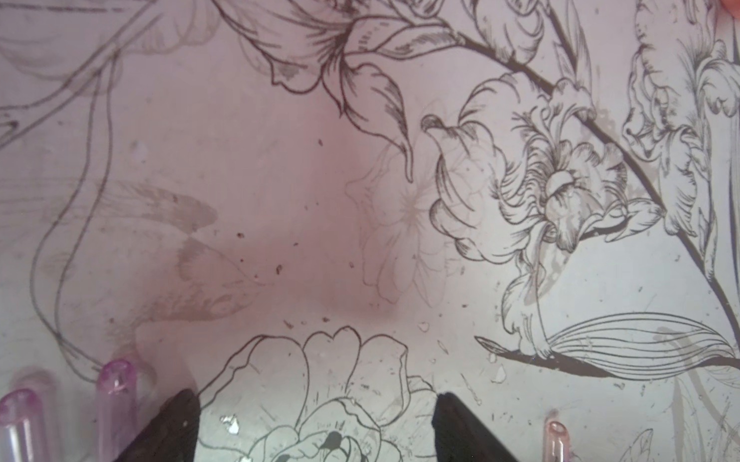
which is nearer, the spot at pixel (187, 63) or the spot at pixel (425, 271)
=> the spot at pixel (187, 63)
What's the range from the camera to the spot at pixel (272, 125) in inches?
=> 3.5 inches
What's the camera's distance to the spot at pixel (229, 3) in inches?
=> 3.1 inches
At what distance from the camera does the spot at pixel (165, 246) appear in inches?
=> 3.2 inches
